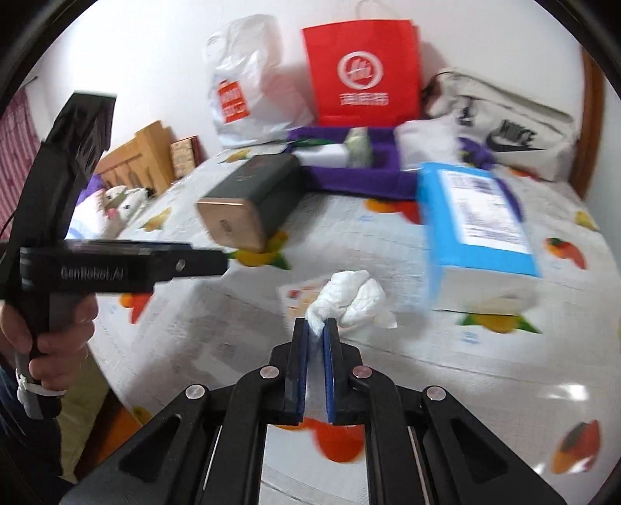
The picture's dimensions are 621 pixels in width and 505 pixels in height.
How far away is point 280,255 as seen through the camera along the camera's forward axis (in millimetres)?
247

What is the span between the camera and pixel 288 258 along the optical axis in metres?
0.242

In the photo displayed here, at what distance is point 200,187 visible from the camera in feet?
1.353

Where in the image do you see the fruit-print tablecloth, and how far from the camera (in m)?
(485, 369), 0.132 m

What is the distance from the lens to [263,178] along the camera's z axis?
24.1 cm

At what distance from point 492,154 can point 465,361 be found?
0.420 metres

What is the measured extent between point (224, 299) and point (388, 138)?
0.405 meters

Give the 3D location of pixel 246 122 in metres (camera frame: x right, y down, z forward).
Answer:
(-0.156, -0.318, 0.455)

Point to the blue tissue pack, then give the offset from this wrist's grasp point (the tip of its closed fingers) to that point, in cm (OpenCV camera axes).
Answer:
(477, 218), offset (13.1, -7.4, 3.0)

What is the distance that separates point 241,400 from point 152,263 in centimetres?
7.5

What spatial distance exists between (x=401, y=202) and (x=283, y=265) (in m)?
0.165

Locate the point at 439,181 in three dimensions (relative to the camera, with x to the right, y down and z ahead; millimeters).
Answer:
(120, -80, 200)

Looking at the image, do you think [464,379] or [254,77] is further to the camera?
[254,77]

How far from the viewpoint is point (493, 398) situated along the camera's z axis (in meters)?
0.116

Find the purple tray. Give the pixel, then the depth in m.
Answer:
[357, 179], 0.278 m

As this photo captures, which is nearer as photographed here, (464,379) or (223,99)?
(464,379)

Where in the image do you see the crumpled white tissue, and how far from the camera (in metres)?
[351,297], 0.123 metres

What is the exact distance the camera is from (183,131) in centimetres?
75.2

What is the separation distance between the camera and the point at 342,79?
38.3 centimetres

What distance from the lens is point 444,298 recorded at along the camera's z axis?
16.1cm
